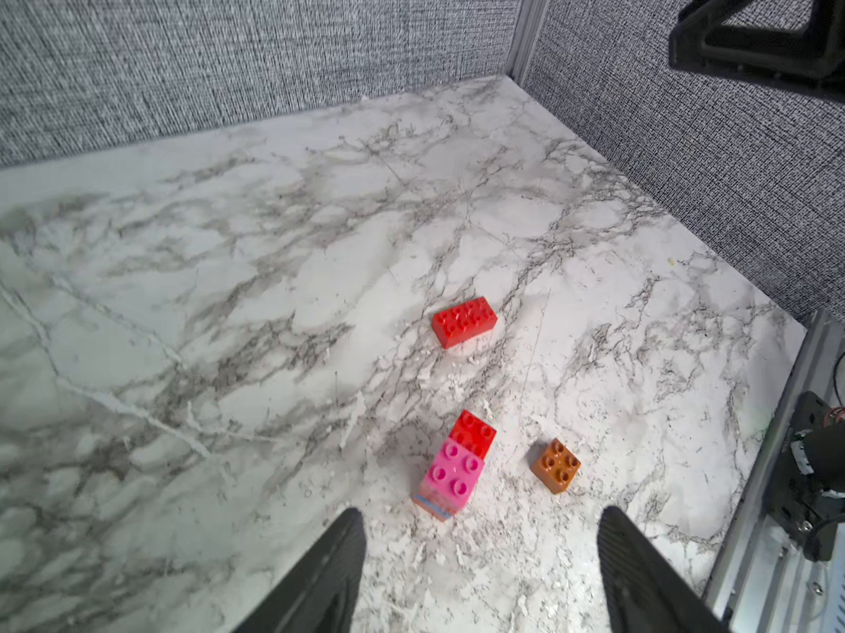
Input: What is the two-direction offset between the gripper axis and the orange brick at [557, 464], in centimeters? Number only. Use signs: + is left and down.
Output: -7.2, 15.5
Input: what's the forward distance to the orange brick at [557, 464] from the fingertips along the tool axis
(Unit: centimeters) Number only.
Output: 16.1
